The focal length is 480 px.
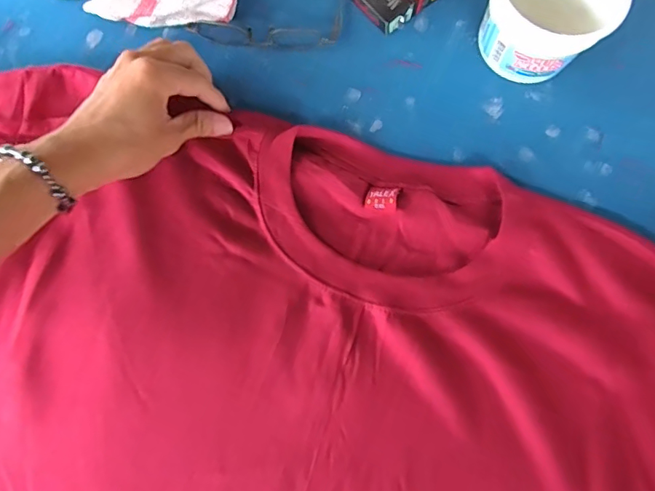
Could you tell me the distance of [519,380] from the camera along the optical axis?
345 mm

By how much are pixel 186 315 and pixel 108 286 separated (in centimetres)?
6.2

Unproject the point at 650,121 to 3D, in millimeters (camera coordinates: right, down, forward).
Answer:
(268, -103, 394)

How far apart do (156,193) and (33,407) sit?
169mm

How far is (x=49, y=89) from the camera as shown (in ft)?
1.210

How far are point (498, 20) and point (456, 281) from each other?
19.7 cm

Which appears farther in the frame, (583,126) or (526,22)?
(583,126)

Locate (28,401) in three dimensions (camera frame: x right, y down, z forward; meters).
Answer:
(-0.205, 0.106, 0.341)

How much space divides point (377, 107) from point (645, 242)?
0.765 feet

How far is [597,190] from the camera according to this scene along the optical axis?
0.381m

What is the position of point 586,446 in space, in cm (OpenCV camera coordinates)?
(17.4, 13.4, 33.5)

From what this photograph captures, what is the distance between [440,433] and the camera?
34.0 cm

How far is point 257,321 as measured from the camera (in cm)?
35.5

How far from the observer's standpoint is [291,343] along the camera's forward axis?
35.2 cm

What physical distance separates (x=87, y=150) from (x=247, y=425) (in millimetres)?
211

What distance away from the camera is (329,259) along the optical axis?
1.196 feet

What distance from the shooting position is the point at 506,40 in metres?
0.354

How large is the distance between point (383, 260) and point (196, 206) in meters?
0.148

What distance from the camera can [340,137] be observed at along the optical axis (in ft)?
1.235

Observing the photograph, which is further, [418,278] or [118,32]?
[118,32]
